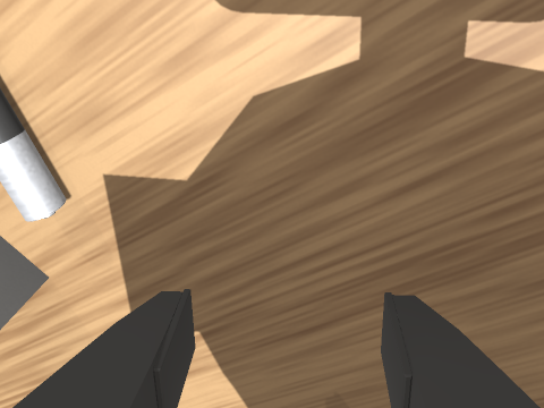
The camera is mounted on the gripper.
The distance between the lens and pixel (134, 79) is 0.119 m.
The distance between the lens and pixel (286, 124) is 0.116 m.
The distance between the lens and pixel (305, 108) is 0.113 m.
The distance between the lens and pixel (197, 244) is 0.137 m.
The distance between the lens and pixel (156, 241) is 0.140 m.
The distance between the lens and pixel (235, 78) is 0.114 m.
